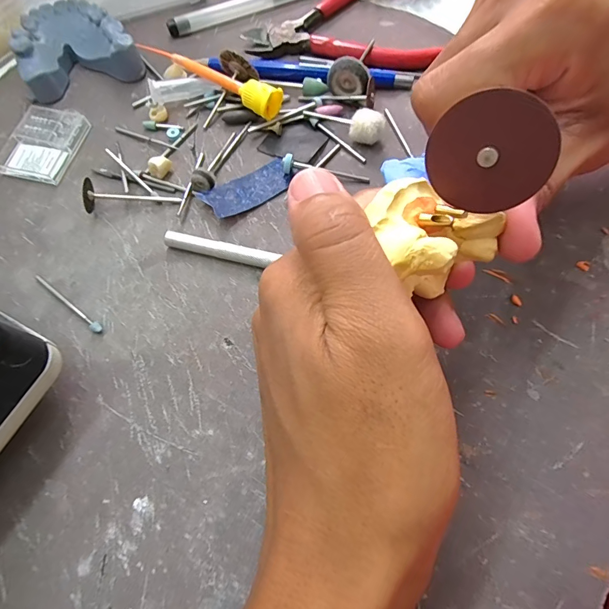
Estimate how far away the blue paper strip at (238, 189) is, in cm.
20.8
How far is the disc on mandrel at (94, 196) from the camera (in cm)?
20.1
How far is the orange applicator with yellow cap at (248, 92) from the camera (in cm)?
22.7
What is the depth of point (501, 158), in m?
0.105
